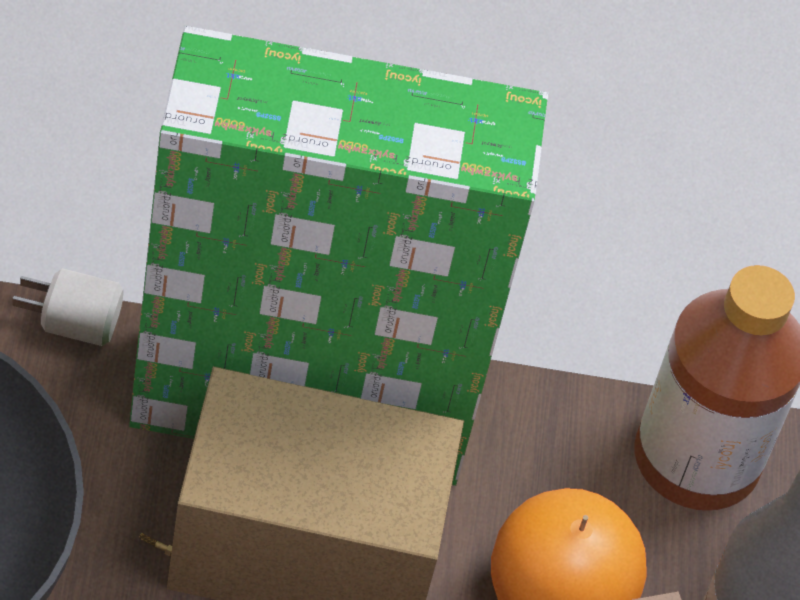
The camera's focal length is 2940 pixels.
Looking through the camera, the box seen at 331,228 is about 1.3 m away.
The distance between the lens and the spot at pixel 17,101 is 2.4 m.
The distance separating the box seen at 331,228 and the spot at pixel 17,101 is roughly 1.2 m.
Measured from the camera, the bolt seen at 157,544 is 1.4 m away.
Given the spot at pixel 182,288 and the spot at pixel 659,337, the farther one from the lens is the spot at pixel 659,337.
Relative to the camera, the spot at pixel 17,526 sits at a depth of 1.3 m.
The depth gap between the spot at pixel 329,85 and the farther spot at pixel 507,346 is 1.1 m.
Between the spot at pixel 507,346 and the charger seen at 76,305, the distance is 1.0 m.
